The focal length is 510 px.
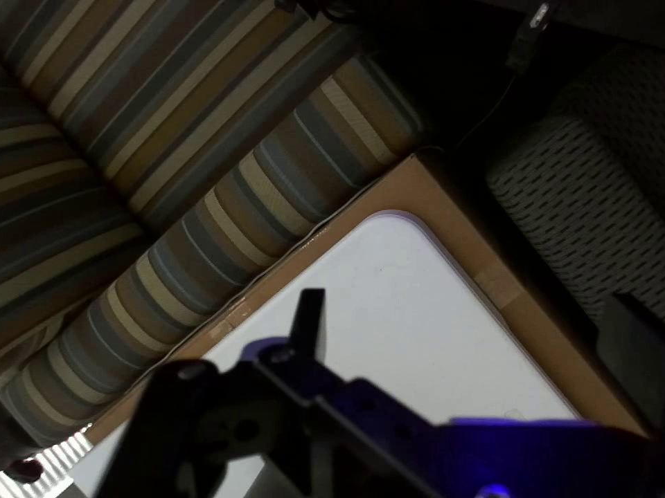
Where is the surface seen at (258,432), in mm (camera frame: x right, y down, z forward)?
(-17, 42, 117)

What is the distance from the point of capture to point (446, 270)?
0.533 m

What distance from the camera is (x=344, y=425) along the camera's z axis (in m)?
0.086

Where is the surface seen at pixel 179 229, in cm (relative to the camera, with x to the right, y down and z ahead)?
(-19.9, -2.6, 68.3)

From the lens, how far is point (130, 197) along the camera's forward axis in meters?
0.888

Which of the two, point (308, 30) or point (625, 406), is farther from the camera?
point (308, 30)

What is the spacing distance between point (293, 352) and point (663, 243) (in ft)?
1.805

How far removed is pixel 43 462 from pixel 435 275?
41.69 inches

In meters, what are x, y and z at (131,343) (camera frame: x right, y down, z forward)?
(-0.277, 0.131, 0.728)

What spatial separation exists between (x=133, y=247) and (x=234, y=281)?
0.880ft

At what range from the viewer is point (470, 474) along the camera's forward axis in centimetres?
7.1

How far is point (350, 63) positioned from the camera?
0.564 metres

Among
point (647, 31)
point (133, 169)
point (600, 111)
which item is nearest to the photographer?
point (647, 31)

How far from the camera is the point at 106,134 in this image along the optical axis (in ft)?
2.815

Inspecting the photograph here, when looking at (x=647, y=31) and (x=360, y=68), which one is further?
(x=360, y=68)

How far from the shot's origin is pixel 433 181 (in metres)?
0.551

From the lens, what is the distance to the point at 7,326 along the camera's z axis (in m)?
0.702

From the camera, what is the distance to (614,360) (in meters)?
0.146

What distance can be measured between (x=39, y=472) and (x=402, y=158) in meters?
1.065

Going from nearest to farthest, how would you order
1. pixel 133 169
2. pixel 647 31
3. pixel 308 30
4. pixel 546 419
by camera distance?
pixel 647 31 → pixel 546 419 → pixel 308 30 → pixel 133 169

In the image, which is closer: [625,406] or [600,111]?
[625,406]

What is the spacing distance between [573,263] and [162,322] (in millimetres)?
530

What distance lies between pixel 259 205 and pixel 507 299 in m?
0.314
